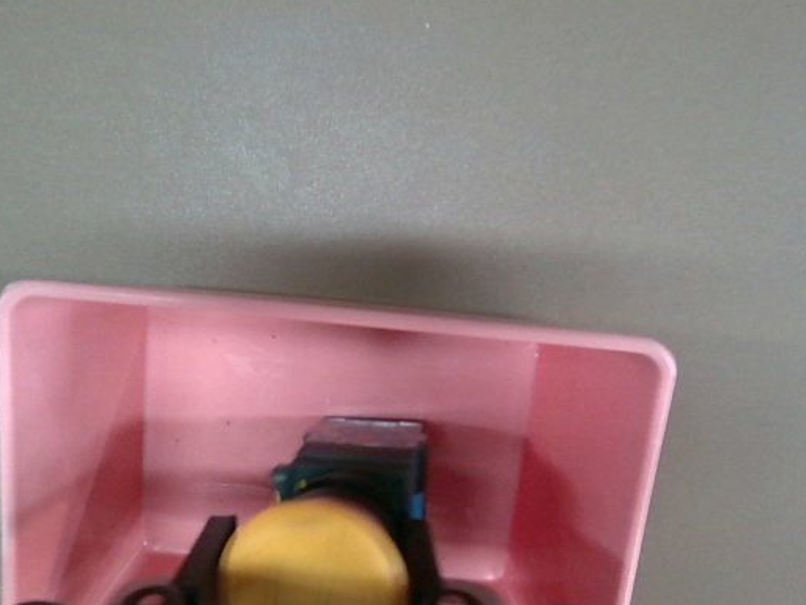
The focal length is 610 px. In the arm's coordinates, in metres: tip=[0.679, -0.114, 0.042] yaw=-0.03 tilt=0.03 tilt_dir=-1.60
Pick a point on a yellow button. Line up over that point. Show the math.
Yellow button: at (318, 585)
Going straight down, the gripper lands at: (321, 555)
Error right in the image ≈ 0.002 m
Error up in the image ≈ 0.017 m, ignoring height (the point only appears below the landing spot because of the viewpoint)
Image right, in the arm's axes = (cos(yaw), sin(yaw)) = (cos(-0.03), sin(-0.03)) = (1.000, -0.030)
Image up, in the arm's axes = (-sin(yaw), cos(yaw)) = (0.030, 1.000)
Move = error right * image right + error up * image up = 0.002 * (1.000, -0.030) + 0.017 * (0.030, 1.000) = (0.003, 0.017) m
Target = tip + move = (0.679, -0.114) + (0.003, 0.017) = (0.682, -0.097) m
Length of the move = sqrt(0.003^2 + 0.017^2) = 0.017 m
Lined up before the move (within 0.02 m)? 0.017 < 0.02, so yes
